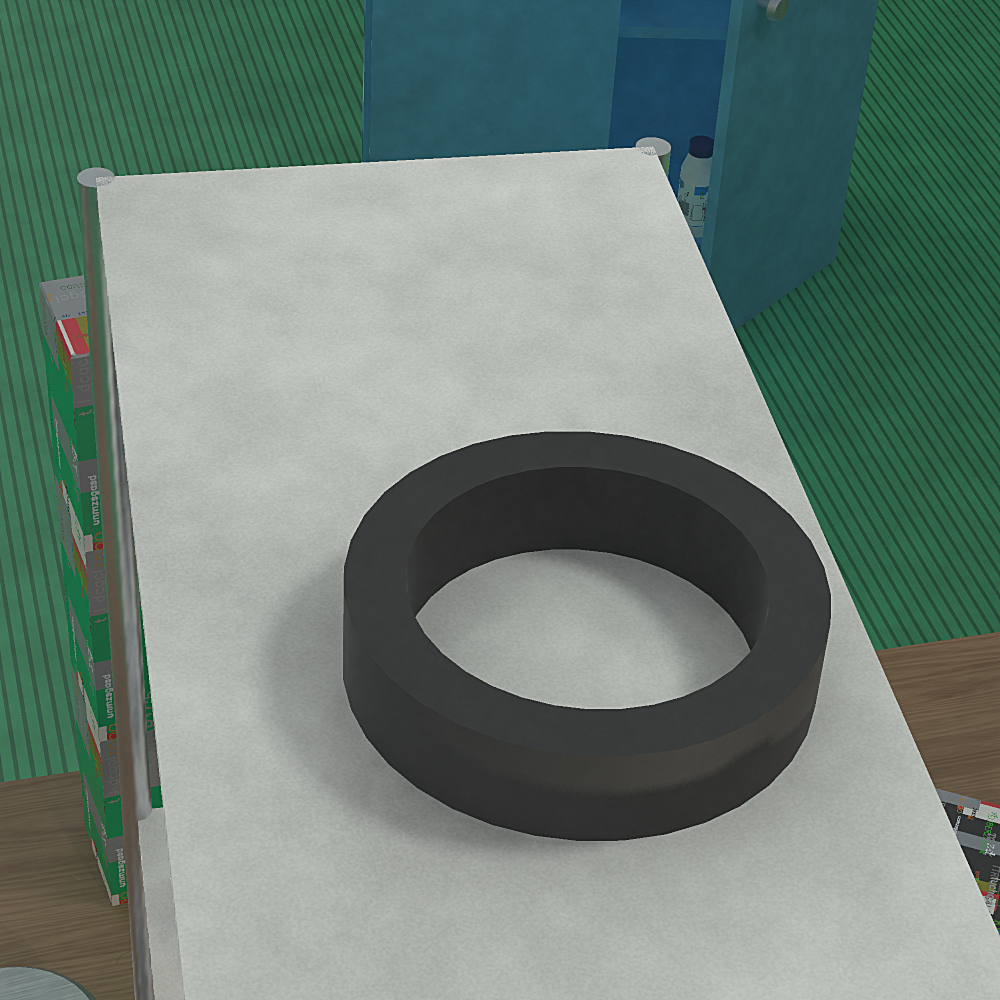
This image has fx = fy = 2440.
Between pixel column 443, row 679 and pixel column 358, row 78, how far is it, in mm?

2744

Is it the case that pixel column 358, row 78 lies farther from the camera than pixel column 71, row 725?

Yep.

Quick one: pixel column 443, row 679 or pixel column 594, row 236, which is farther out from the camera?

pixel column 594, row 236

